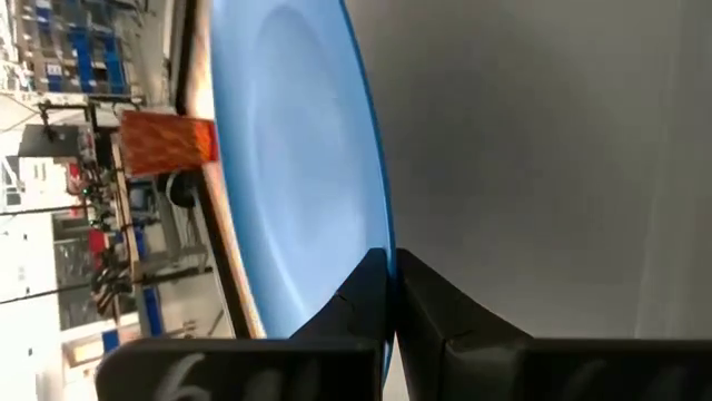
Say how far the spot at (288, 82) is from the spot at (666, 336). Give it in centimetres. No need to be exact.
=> 17 centimetres
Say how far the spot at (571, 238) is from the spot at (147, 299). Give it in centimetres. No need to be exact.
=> 530 centimetres
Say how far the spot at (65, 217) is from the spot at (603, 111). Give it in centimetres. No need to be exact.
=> 499 centimetres
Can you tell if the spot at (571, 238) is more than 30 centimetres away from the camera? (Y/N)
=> N
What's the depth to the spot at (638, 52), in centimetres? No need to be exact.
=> 11 centimetres
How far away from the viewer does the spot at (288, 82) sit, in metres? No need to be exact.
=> 0.17 metres
